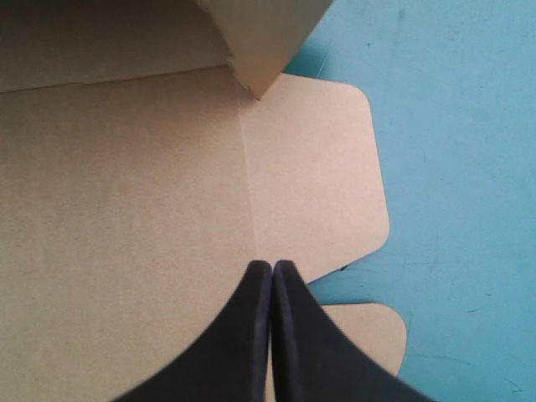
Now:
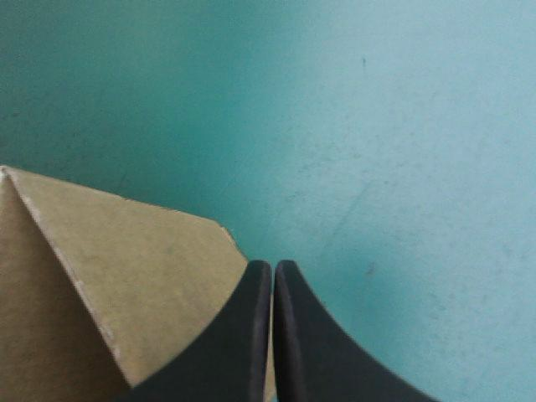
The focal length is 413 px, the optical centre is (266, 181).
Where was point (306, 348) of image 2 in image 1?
on the gripper
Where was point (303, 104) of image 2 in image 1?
out of view
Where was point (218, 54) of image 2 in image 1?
out of view
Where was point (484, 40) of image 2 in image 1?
out of view
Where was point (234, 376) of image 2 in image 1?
on the gripper
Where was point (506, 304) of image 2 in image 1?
[506, 21]
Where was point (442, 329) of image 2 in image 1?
[464, 45]
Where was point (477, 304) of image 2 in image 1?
[486, 24]
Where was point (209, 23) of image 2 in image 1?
out of view
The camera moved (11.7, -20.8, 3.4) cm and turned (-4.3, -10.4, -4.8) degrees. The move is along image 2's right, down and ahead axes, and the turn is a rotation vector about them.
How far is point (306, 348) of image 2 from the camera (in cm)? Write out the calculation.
Same point in image 1: it moves with the camera, so can't triangulate
Depth by eye ≈ 7.5 cm
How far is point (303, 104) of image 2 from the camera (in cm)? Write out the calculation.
Same point in image 1: out of view, so can't triangulate
Depth by eye ≈ 29.9 cm
